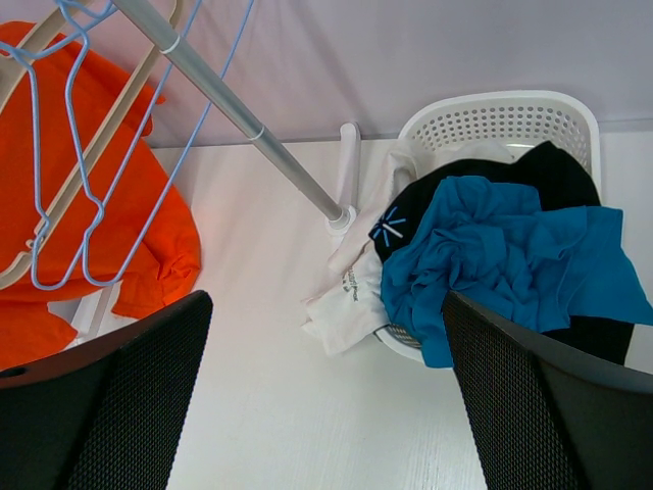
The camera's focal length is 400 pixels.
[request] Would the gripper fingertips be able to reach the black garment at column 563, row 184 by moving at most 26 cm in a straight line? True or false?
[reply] False.
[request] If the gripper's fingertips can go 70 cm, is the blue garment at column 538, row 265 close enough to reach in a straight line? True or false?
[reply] True.
